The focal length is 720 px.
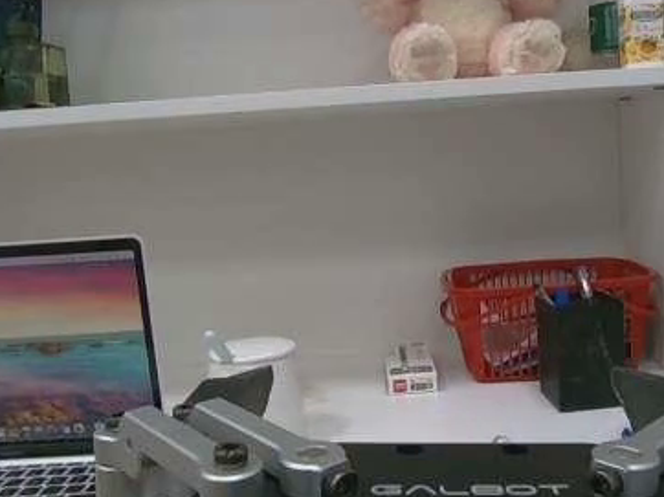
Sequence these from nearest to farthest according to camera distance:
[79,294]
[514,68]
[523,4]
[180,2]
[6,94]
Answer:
[79,294] → [514,68] → [523,4] → [6,94] → [180,2]

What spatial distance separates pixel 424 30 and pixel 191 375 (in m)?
0.550

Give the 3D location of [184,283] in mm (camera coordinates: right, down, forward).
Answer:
(-203, 48, 1032)

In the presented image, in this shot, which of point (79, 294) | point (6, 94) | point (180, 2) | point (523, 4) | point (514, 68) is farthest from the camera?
point (180, 2)

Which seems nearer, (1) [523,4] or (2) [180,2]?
(1) [523,4]

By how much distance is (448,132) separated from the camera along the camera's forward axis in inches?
37.89

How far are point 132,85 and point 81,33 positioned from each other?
0.099 meters

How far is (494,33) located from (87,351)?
1.778 feet

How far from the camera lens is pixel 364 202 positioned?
3.243ft

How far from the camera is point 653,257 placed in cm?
83.1

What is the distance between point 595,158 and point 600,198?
0.056 metres

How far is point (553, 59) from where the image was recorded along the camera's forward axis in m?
0.733

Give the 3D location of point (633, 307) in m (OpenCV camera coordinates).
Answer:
(0.339, 0.067, 0.780)

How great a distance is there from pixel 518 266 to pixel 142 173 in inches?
20.96

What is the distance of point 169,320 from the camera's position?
3.413 feet

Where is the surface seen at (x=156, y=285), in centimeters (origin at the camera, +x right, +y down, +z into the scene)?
(-24.1, 5.0, 103.4)

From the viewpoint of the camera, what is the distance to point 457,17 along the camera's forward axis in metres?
0.801

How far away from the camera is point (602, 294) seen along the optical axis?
753 mm

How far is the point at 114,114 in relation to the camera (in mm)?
766

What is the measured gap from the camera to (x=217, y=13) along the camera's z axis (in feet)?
3.210

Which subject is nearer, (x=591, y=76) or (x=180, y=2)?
(x=591, y=76)

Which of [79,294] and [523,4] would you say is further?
[523,4]

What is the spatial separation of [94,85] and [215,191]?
22.0cm
